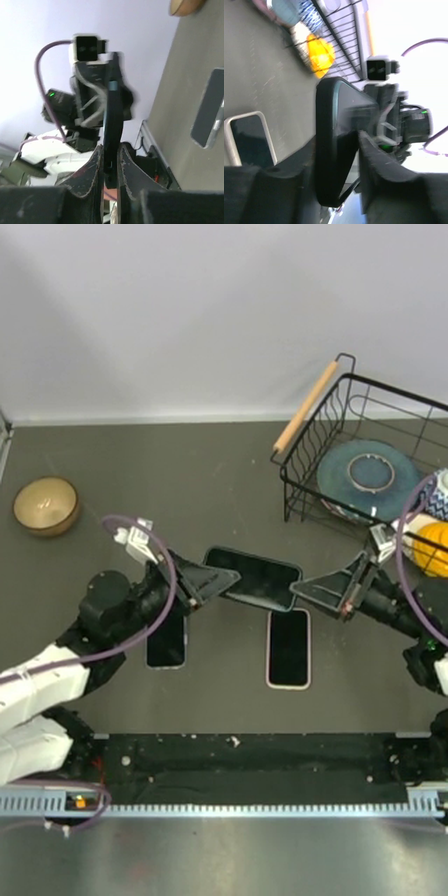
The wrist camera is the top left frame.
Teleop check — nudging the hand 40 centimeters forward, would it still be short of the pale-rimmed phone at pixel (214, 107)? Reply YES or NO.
NO
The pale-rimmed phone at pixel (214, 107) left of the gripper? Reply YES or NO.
NO
